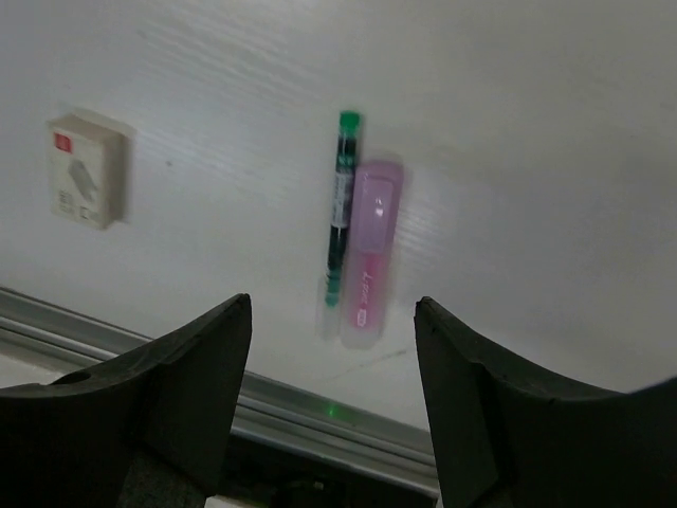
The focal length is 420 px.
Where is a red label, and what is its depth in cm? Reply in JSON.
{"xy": [61, 142], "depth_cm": 20.8}
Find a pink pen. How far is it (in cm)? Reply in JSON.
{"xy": [379, 179], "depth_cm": 20.3}
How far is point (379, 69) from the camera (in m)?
0.187
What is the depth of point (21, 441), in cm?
5.0
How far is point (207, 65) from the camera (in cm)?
19.4
